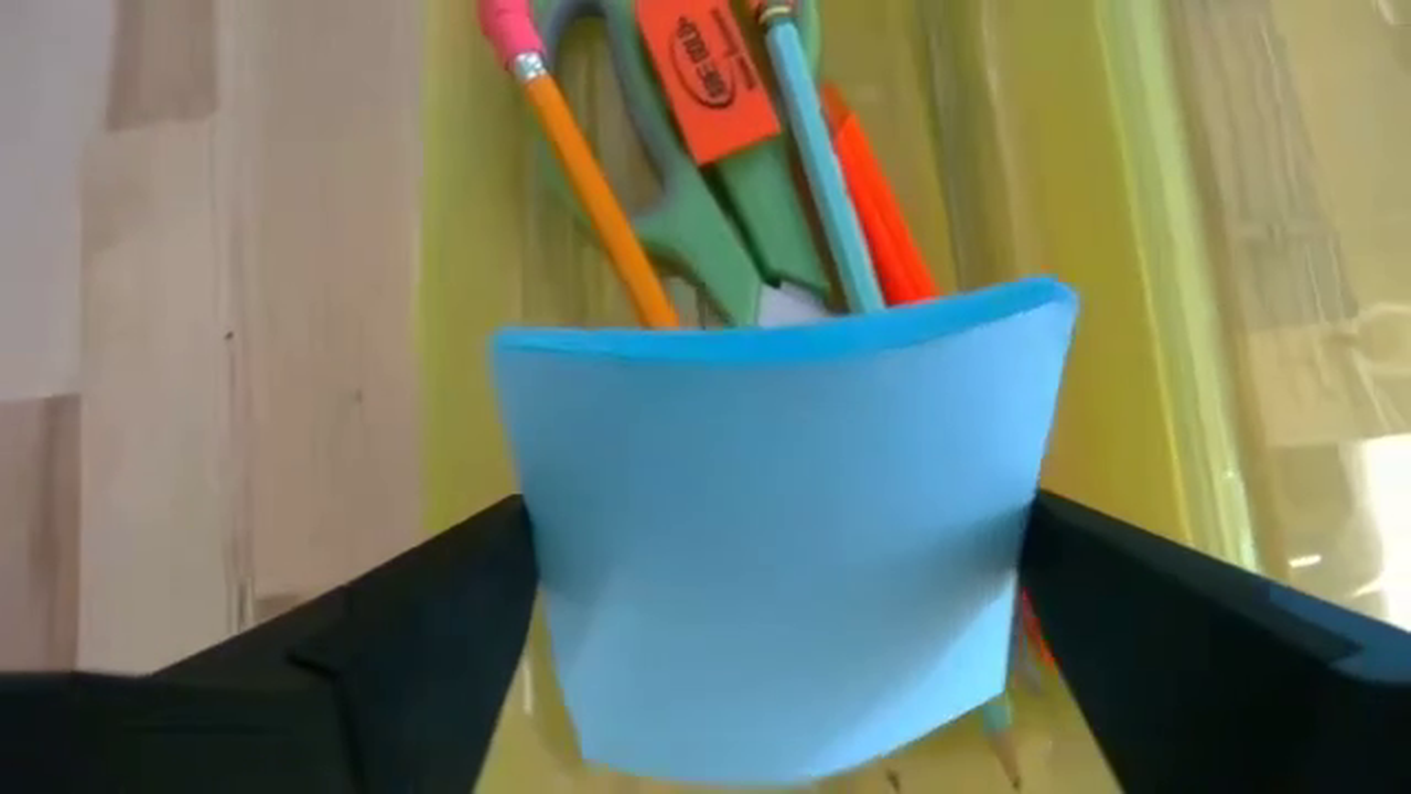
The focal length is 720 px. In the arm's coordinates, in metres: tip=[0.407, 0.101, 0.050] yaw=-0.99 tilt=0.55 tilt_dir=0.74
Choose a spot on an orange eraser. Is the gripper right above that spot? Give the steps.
Orange eraser: at (717, 91)
Where the gripper would land: (787, 520)
Error right in the image ~ -0.014 m
Error up in the image ~ 0.093 m
Image right, in the arm's axes = (cos(yaw), sin(yaw)) = (cos(-0.99), sin(-0.99)) = (0.549, -0.836)
Image up, in the arm's axes = (-sin(yaw), cos(yaw)) = (0.836, 0.549)
Move = error right * image right + error up * image up = -0.014 * (0.549, -0.836) + 0.093 * (0.836, 0.549) = (0.070, 0.063) m
Goal = tip + move = (0.407, 0.101) + (0.070, 0.063) = (0.477, 0.164) m
Length of the move = sqrt(0.070**2 + 0.063**2) = 0.094 m
Lined up (within 0.02 m)? 0.094 >= 0.02, so no
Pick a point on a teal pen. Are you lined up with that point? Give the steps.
Teal pen: at (841, 221)
Where the gripper would land: (787, 520)
Error right in the image ~ 0.012 m
Error up in the image ~ 0.064 m
Image right, in the arm's axes = (cos(yaw), sin(yaw)) = (cos(-0.99), sin(-0.99)) = (0.549, -0.836)
Image up, in the arm's axes = (-sin(yaw), cos(yaw)) = (0.836, 0.549)
Move = error right * image right + error up * image up = 0.012 * (0.549, -0.836) + 0.064 * (0.836, 0.549) = (0.060, 0.025) m
Goal = tip + move = (0.407, 0.101) + (0.060, 0.025) = (0.467, 0.126) m
Length of the move = sqrt(0.060**2 + 0.025**2) = 0.065 m
Lined up (within 0.02 m)? 0.065 >= 0.02, so no
